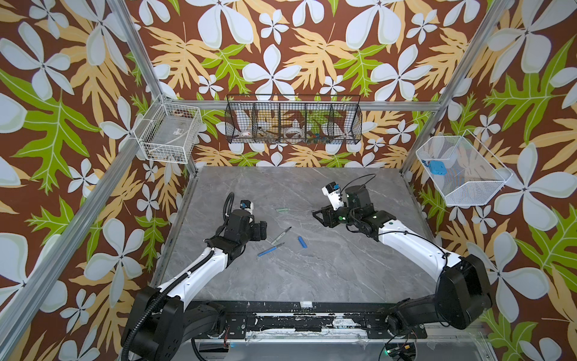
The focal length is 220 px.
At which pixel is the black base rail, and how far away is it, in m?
(245, 320), 0.765 m
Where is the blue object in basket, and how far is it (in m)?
(436, 167), 0.870 m
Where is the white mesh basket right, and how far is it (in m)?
(461, 167), 0.849 m
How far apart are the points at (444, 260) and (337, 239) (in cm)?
52.9
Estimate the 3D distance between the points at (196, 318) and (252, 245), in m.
0.42
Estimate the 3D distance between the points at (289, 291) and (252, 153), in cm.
71.2
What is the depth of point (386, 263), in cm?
90.0
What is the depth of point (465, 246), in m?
0.83
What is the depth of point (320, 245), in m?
0.95
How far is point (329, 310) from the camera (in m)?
0.81
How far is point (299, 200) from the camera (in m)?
1.10
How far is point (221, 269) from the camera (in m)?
0.58
